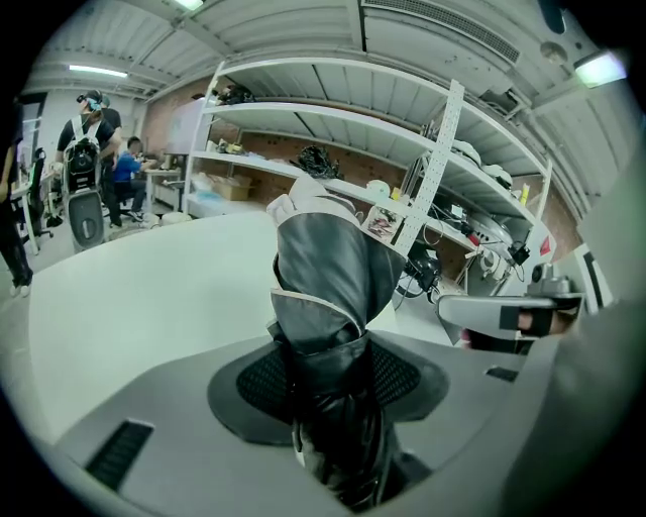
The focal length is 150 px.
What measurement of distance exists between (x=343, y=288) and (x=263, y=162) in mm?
1144

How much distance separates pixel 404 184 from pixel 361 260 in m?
1.49

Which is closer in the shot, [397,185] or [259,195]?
[397,185]

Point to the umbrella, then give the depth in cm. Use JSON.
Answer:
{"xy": [328, 293], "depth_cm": 7.9}

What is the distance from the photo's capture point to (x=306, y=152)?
0.86m

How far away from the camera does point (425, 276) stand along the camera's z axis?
0.89 metres

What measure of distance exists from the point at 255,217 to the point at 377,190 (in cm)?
68.7

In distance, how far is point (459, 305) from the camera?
10.9 centimetres

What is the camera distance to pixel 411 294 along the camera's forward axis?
905 mm

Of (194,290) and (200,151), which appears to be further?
(200,151)

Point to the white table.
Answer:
(131, 293)

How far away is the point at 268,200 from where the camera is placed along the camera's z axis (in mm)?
1644

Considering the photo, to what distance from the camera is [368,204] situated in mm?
1448

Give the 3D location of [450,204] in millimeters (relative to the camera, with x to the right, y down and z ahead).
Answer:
(829, -360, 820)

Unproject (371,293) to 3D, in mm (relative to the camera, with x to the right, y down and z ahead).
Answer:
(31, 23, 98)

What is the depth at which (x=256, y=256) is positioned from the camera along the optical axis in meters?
0.33

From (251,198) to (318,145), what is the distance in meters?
0.97

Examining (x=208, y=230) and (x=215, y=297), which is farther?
(x=208, y=230)

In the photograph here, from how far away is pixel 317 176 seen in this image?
82.0 centimetres
